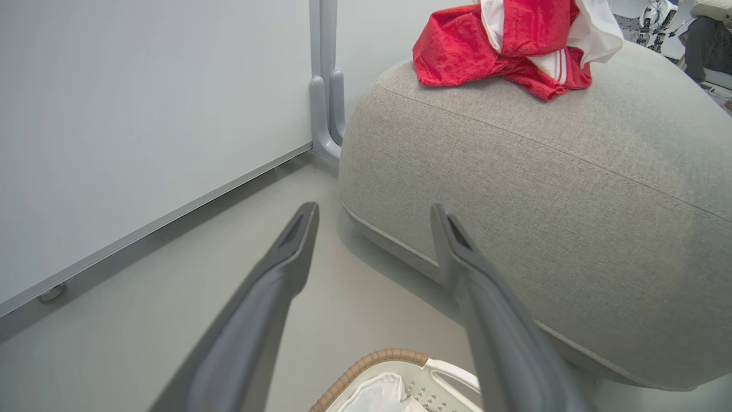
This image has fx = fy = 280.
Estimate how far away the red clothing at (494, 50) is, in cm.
34.0
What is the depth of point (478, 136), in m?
0.316
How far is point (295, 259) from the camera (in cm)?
7.8
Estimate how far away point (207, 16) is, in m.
0.400
